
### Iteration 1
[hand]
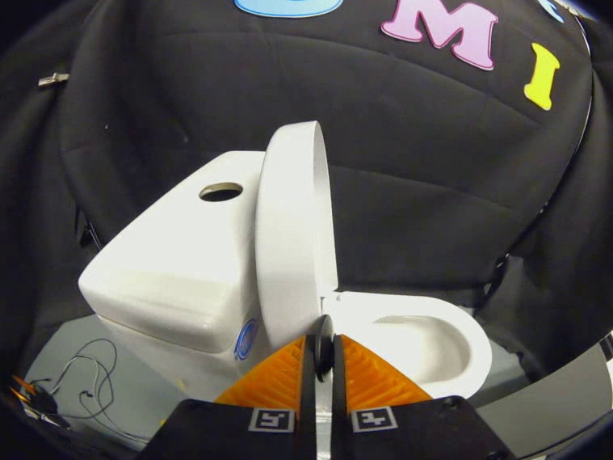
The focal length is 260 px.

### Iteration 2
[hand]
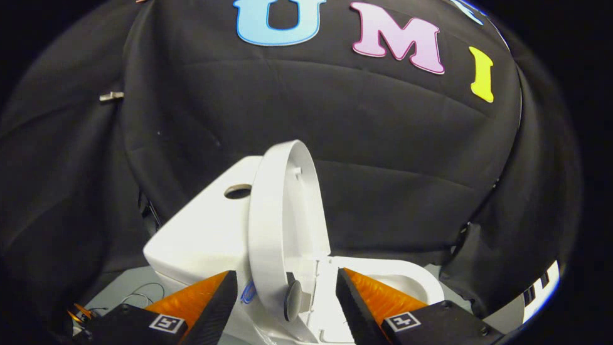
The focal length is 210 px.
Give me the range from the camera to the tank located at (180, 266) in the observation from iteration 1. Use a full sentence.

The distance between the camera and the tank located at (180, 266) in the observation from iteration 1 comes out to 156 millimeters.

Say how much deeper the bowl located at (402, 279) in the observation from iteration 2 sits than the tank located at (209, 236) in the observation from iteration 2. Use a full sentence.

Seen from the camera, the bowl located at (402, 279) in the observation from iteration 2 lies further off than the tank located at (209, 236) in the observation from iteration 2 by about 278 millimeters.

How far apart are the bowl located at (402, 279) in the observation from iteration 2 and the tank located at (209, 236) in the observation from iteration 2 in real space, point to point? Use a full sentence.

Going straight from the bowl located at (402, 279) in the observation from iteration 2 to the tank located at (209, 236) in the observation from iteration 2 covers 550 millimeters.

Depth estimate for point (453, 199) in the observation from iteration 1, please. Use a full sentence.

Looking through the camera, point (453, 199) in the observation from iteration 1 is about 735 millimeters away.

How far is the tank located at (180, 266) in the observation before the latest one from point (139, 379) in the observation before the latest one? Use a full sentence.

The straight-line distance between the tank located at (180, 266) in the observation before the latest one and point (139, 379) in the observation before the latest one is 717 millimeters.

